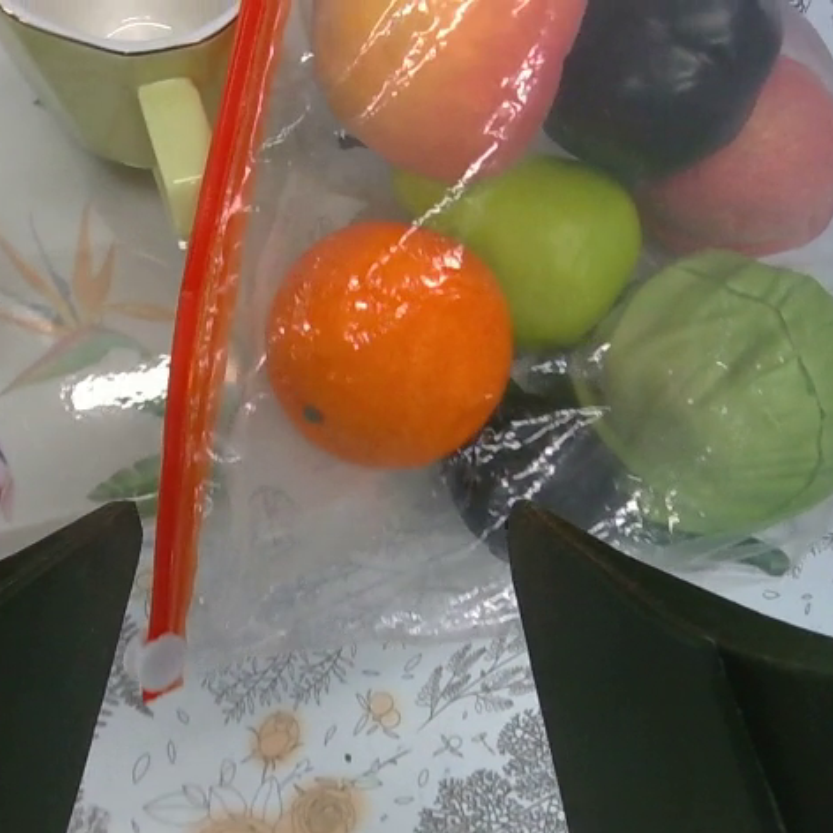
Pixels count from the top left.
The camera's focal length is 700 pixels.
Query: From the camera's view, if the gripper moved a little rightward, would the space between it and the green apple get larger or smaller?
Result: smaller
Query: Is the orange seen at [390, 339] the wrong answer to 'which is more to the left in this image, the orange seen at [390, 339] or the pink-red peach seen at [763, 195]?'
Result: no
Query: If the image were rotated 180 degrees, which side of the orange seen at [390, 339] would the pink-red peach be on, right or left?
Result: left
Query: Would swinging the camera right bring the green apple closer to the middle of the image?
Result: yes
